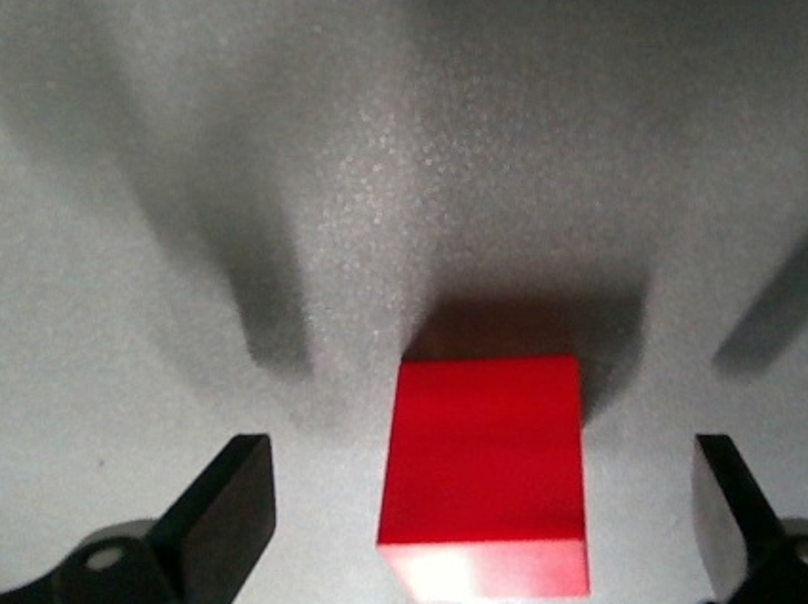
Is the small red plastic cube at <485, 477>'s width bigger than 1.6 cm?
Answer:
yep
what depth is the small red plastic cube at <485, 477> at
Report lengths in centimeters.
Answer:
roughly 12.6 cm
